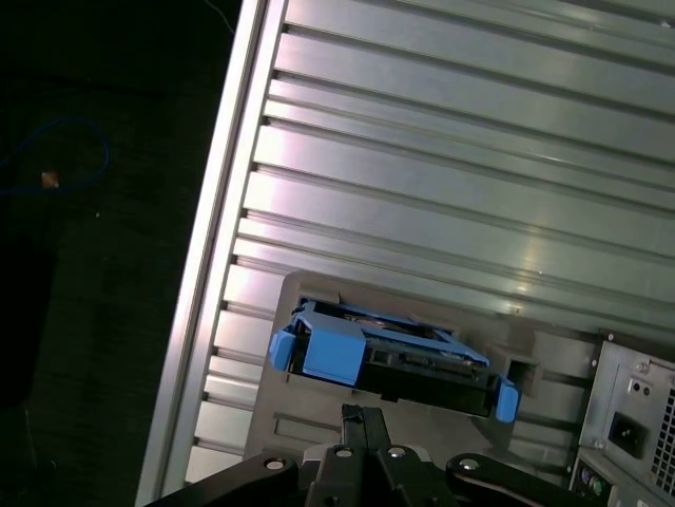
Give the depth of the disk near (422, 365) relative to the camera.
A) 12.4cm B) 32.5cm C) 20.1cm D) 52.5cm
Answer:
C
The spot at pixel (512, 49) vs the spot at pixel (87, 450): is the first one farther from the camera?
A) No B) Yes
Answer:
A
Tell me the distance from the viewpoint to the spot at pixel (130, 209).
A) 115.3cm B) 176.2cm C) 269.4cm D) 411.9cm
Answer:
A
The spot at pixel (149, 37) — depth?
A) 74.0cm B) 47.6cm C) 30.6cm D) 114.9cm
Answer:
D
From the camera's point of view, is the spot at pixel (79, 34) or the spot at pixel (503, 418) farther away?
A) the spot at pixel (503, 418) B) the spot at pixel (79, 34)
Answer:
B
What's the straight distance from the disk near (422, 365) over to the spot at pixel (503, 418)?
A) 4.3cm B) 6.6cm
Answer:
A
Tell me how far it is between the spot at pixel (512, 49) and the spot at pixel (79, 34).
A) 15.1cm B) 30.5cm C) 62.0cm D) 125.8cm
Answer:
D
